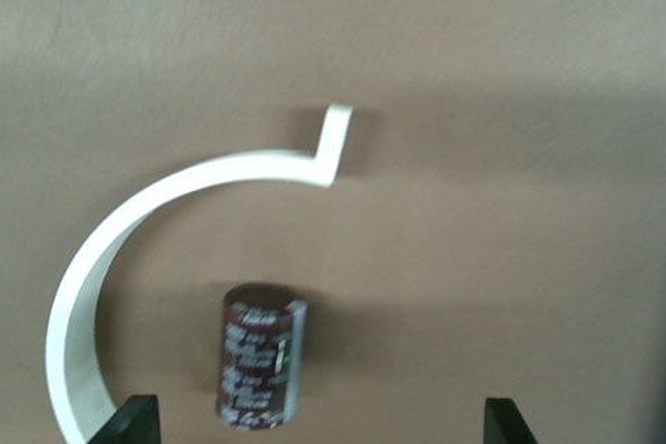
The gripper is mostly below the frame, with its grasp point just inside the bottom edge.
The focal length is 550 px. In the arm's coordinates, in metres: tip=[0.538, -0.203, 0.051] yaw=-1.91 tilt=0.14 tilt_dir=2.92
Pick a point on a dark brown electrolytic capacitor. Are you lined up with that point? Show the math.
Dark brown electrolytic capacitor: at (259, 356)
Where the gripper would land: (327, 342)
Offset right in the picture: about -0.022 m
Offset up in the picture: about 0.009 m (measured in the arm's xy plane; from this camera angle, the point appears below the landing spot)
Picture right, in the arm's axes = (cos(yaw), sin(yaw)) = (cos(-1.91), sin(-1.91)) = (-0.333, -0.943)
Picture up, in the arm's axes = (-sin(yaw), cos(yaw)) = (0.943, -0.333)
Move = offset right * picture right + offset up * picture up = -0.022 * (-0.333, -0.943) + 0.009 * (0.943, -0.333) = (0.016, 0.018) m
Goal = tip + move = (0.538, -0.203) + (0.016, 0.018) = (0.554, -0.185) m
Distance to move = sqrt(0.016^2 + 0.018^2) = 0.024 m
Lined up (within 0.02 m)? 0.024 >= 0.02, so no
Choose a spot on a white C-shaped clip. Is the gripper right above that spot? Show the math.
White C-shaped clip: at (88, 285)
Where the gripper would land: (327, 342)
Offset right in the picture: about -0.083 m
Offset up in the picture: about 0.033 m
Picture right, in the arm's axes = (cos(yaw), sin(yaw)) = (cos(-1.91), sin(-1.91)) = (-0.333, -0.943)
Picture up, in the arm's axes = (-sin(yaw), cos(yaw)) = (0.943, -0.333)
Move = offset right * picture right + offset up * picture up = -0.083 * (-0.333, -0.943) + 0.033 * (0.943, -0.333) = (0.059, 0.067) m
Goal = tip + move = (0.538, -0.203) + (0.059, 0.067) = (0.597, -0.136) m
Distance to move = sqrt(0.059^2 + 0.067^2) = 0.089 m
Lined up (within 0.02 m)? 0.089 >= 0.02, so no
